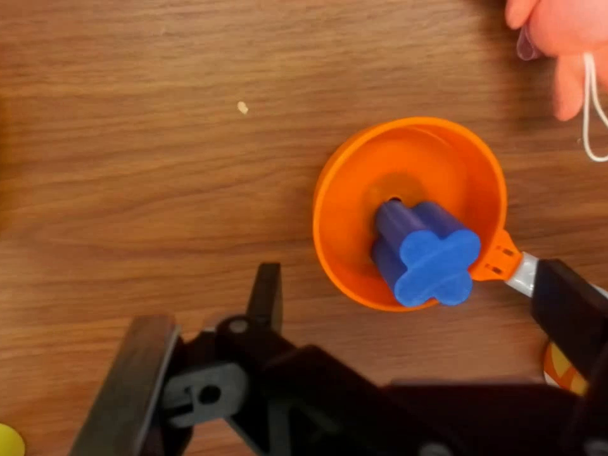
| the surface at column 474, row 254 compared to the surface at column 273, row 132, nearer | surface at column 474, row 254 |
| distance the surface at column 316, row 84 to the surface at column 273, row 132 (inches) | 1.2 |
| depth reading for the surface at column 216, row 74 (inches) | 8.5 |
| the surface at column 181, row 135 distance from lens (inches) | 8.7 |
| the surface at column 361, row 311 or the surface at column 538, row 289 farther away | surface at column 361, row 311 |
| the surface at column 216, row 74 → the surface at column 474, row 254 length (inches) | 5.5 |
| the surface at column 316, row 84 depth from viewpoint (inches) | 8.5 |
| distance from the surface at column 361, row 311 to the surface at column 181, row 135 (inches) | 4.9 |
